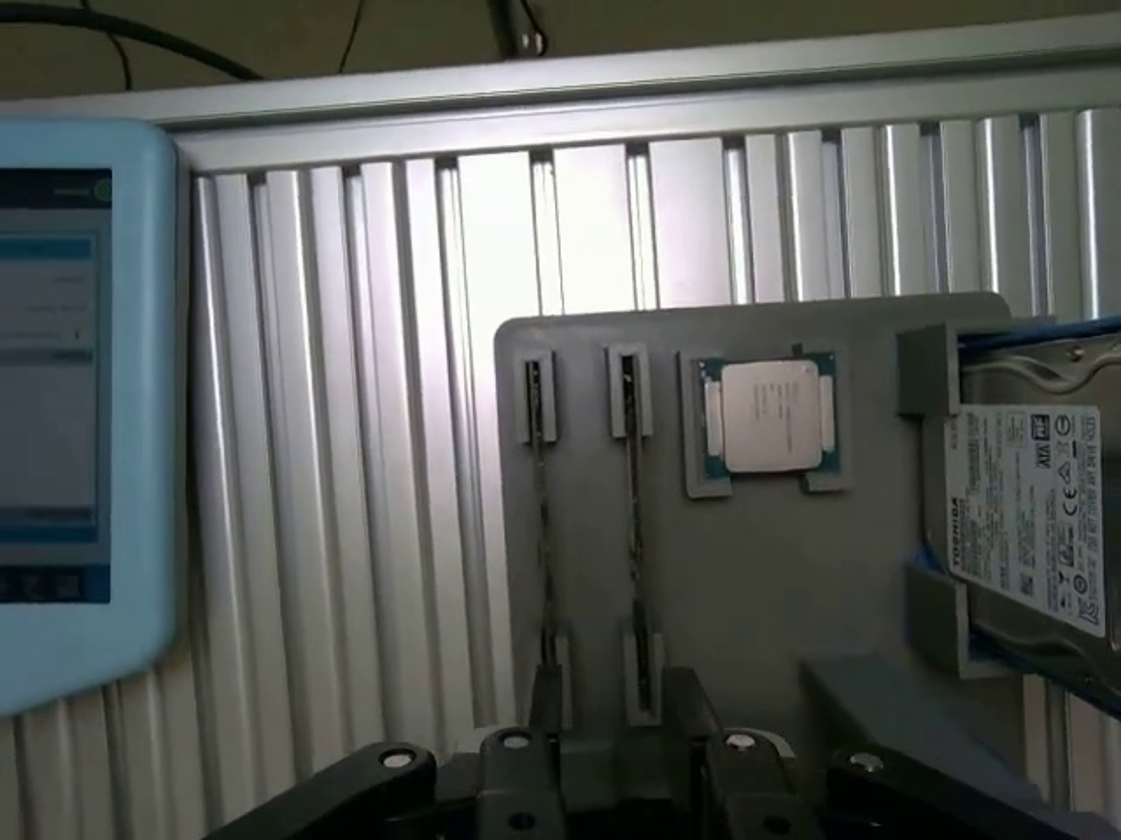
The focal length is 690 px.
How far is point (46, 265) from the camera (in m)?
0.259
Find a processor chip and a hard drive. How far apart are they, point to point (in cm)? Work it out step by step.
Processor chip: at (773, 415), depth ≈ 26.4 cm
Hard drive: at (1034, 510), depth ≈ 20.4 cm
Offset in the image plane ≈ 6.7 cm
Depth offset = 26.4 − 20.4 = 6.0 cm
Distance = √(offset in the image plane² + depth offset²) = √(6.7² + 6.0²) = 9.0 cm
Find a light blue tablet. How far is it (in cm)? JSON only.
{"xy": [69, 405], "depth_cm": 25.9}
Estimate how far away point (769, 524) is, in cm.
27.8
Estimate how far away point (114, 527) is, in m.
0.255
